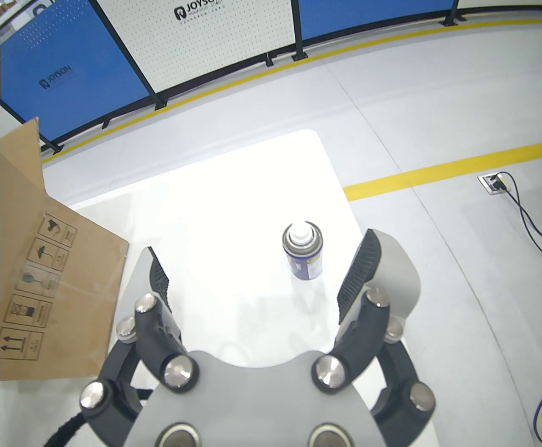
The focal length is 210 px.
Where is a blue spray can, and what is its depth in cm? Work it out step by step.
Pixel: (303, 254)
Edge pixels: (284, 250), (322, 250)
Span in pixels = 322 - 284 = 38 px
Real span ≈ 4.1 cm
Depth = focal length · real span / span in pixels = 210 · 4.1 / 38 = 22.7 cm
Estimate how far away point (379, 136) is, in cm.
118.2
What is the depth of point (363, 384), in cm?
22.9
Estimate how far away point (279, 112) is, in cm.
151.8
